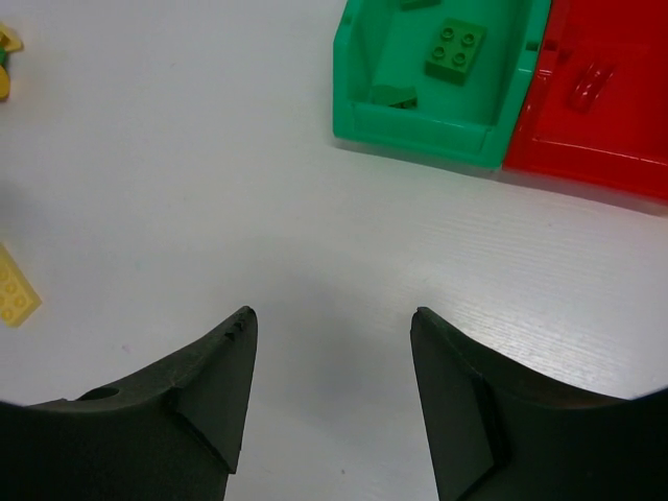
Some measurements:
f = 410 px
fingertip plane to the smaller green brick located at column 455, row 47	0.232 m
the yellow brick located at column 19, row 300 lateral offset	Left by 0.277 m
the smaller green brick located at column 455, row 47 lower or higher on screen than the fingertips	Higher
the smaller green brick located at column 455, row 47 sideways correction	Right by 0.090 m
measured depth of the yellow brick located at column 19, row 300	0.355 m
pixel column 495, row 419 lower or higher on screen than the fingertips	Lower
